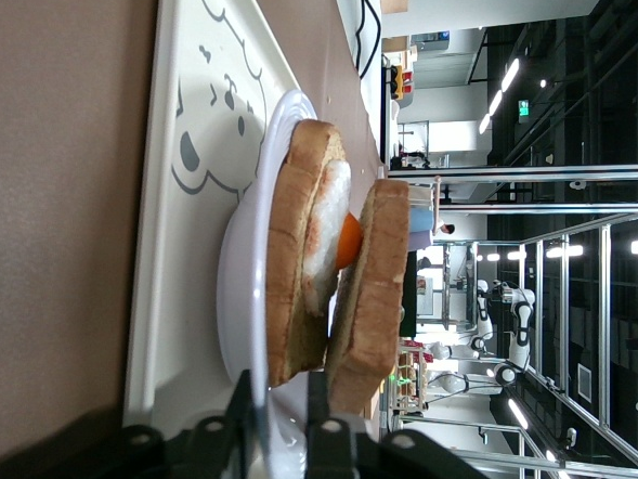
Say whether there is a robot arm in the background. Yes, white robot arms are visible in the background.
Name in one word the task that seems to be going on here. Serving
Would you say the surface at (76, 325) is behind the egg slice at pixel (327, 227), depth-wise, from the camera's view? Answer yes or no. No.
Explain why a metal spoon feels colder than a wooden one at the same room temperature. Metal conducts heat away from your hand faster than wood does.
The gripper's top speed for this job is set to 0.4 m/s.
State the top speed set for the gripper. 0.4 m/s
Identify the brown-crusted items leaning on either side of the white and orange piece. They are slices of bread, or toy versions of them.
